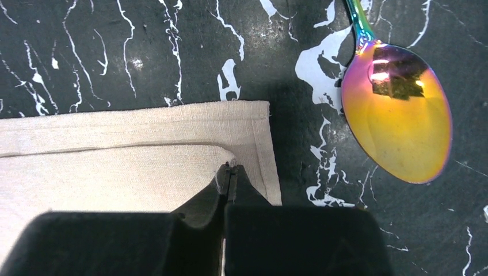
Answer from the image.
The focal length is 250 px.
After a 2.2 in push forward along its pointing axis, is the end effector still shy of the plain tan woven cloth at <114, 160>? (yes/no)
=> no
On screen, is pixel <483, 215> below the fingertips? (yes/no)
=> Yes.
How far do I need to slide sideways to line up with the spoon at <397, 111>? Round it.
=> Maybe 8 cm to the right.
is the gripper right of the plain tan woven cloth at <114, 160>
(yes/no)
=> yes
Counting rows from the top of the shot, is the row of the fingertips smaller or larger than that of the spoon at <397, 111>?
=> The row number is larger for the fingertips.
